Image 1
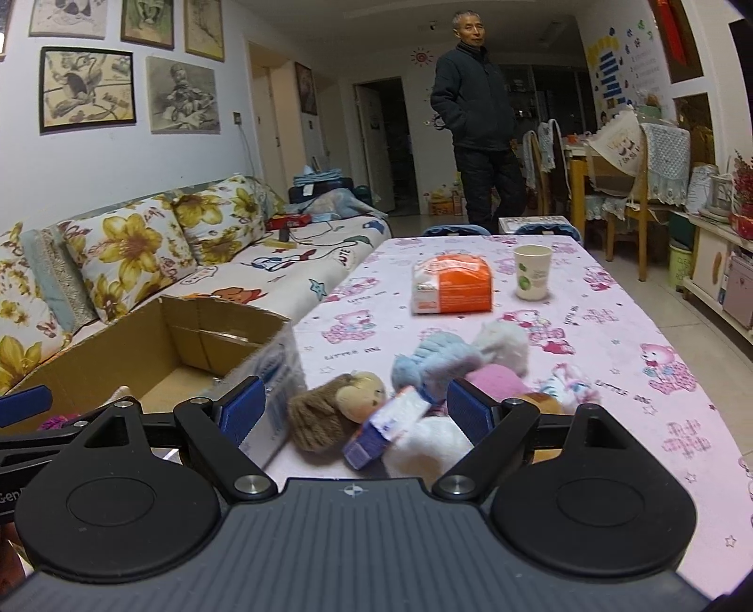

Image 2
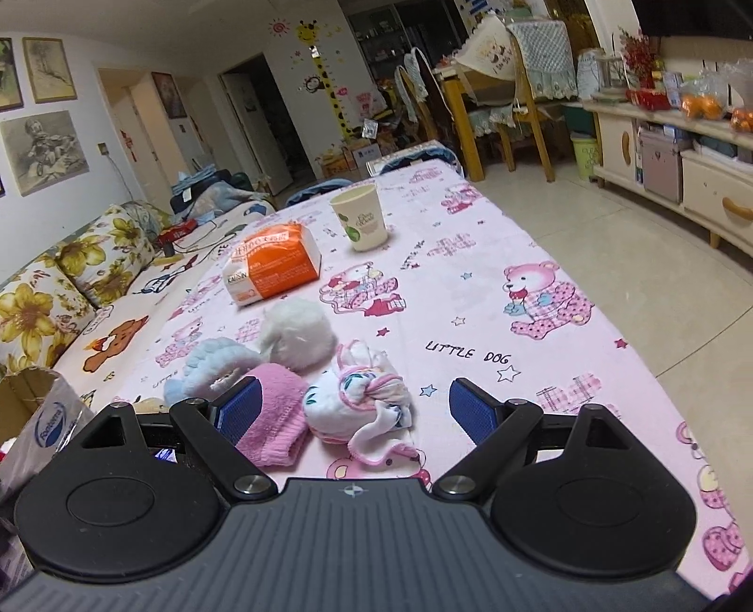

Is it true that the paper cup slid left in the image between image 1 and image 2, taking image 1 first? yes
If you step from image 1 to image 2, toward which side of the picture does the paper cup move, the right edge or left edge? left edge
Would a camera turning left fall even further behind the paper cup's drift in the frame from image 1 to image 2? no
